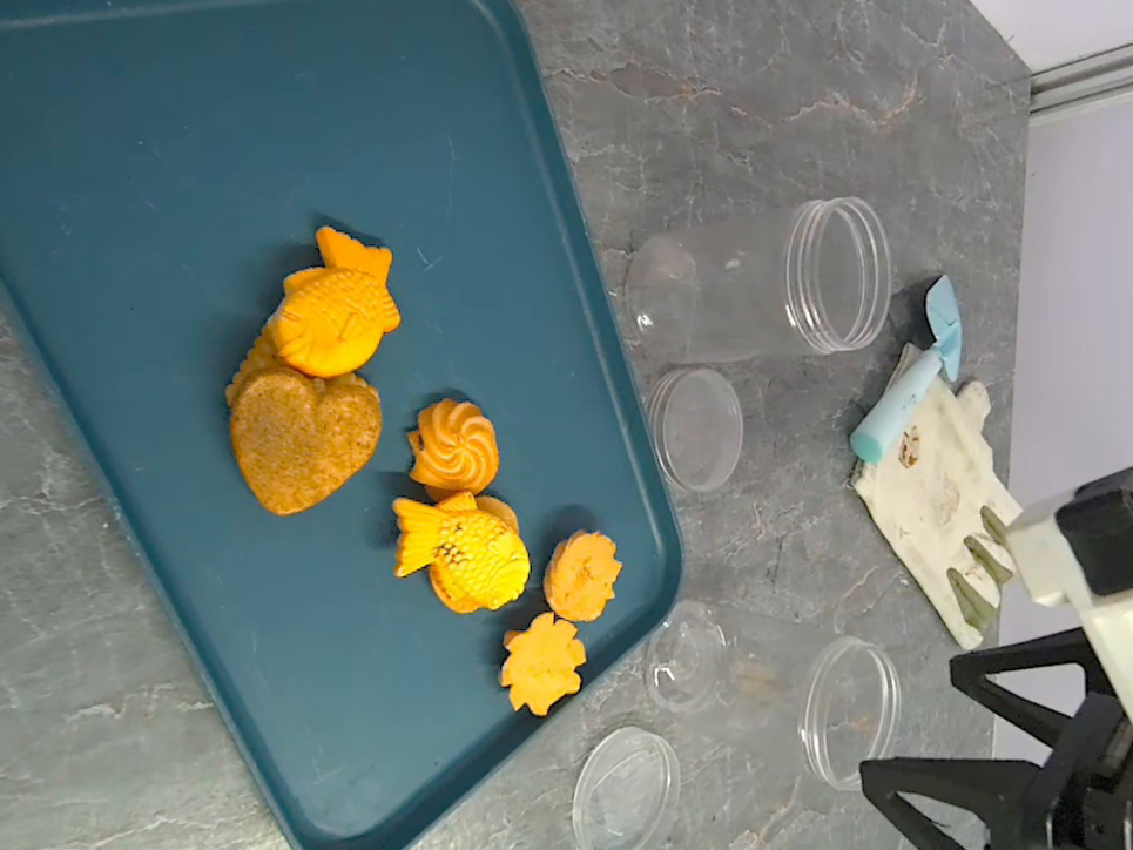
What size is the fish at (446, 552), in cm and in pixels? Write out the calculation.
Real size ≈ 5.1 cm
Edges: (397, 554), (526, 551)
Size in the image = √((526 − 397)² + (554 − 551)²) = 129 px
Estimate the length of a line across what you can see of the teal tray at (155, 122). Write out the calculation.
Real size ≈ 21.7 cm
Edges: (97, 467), (580, 210)
Size in the image = √((580 − 97)² + (467 − 210)²) = 547 px
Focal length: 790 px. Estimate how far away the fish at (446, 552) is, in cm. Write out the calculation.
Distance = focal length × real size ÷ size in the image = 790 × 5.1 ÷ 129 = 31.2 cm
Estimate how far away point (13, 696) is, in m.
0.240
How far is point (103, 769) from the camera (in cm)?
25.7
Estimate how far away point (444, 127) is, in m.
0.333
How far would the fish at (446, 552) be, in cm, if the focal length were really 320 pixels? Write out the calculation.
Distance = focal length × real size ÷ size in the image = 320 × 5.1 ÷ 129 = 12.7 cm
